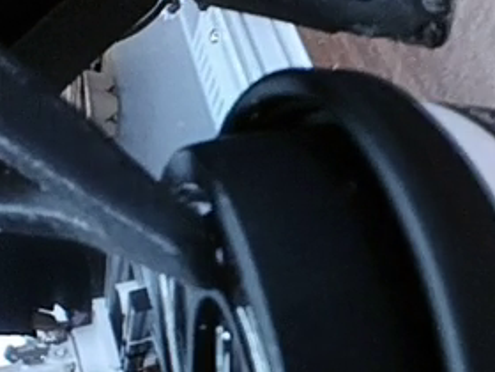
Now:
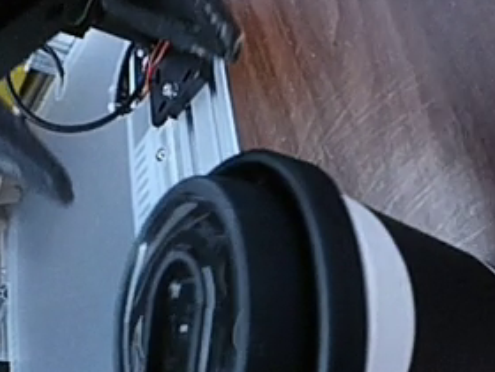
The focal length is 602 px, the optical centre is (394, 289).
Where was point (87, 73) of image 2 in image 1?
out of view
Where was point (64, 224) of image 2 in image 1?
[155, 138]
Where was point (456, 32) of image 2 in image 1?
out of view
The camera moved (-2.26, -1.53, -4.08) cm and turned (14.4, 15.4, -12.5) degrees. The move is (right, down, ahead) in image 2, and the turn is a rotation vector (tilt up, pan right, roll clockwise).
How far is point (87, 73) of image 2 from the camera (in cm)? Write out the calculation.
In image 1: out of view, so can't triangulate
Estimated depth ≈ 56.4 cm
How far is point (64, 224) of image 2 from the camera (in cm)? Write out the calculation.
In image 1: (155, 138)
Lens distortion: too large to triangulate
Estimated depth ≈ 53.5 cm
